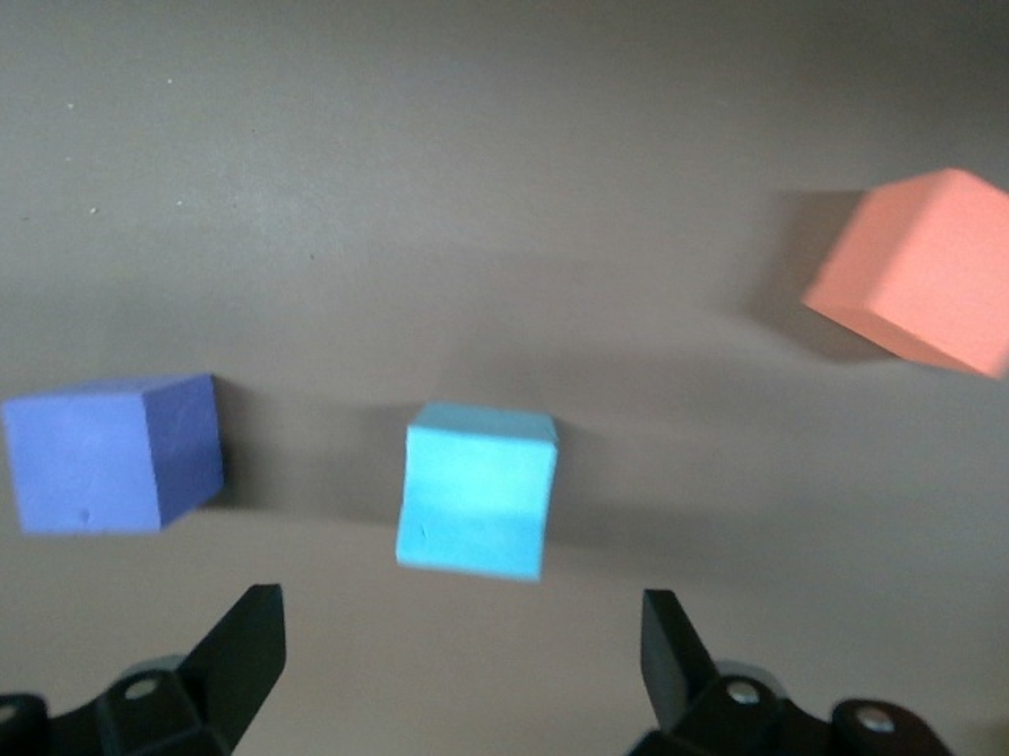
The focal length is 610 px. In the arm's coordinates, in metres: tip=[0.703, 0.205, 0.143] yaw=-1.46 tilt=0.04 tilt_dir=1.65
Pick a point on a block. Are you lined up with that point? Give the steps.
Block: at (476, 490)
Where the gripper would land: (490, 496)
Error right in the picture ~ -0.006 m
Error up in the picture ~ 0.003 m
Picture right, in the arm's axes = (cos(yaw), sin(yaw)) = (cos(-1.46), sin(-1.46)) = (0.111, -0.994)
Picture up, in the arm's axes = (-sin(yaw), cos(yaw)) = (0.994, 0.111)
Move = error right * picture right + error up * picture up = -0.006 * (0.111, -0.994) + 0.003 * (0.994, 0.111) = (0.002, 0.006) m
Target = tip + move = (0.703, 0.205) + (0.002, 0.006) = (0.705, 0.211) m
Distance to move = sqrt(0.002**2 + 0.006**2) = 0.006 m
Lined up (within 0.02 m)? 0.006 < 0.02, so yes
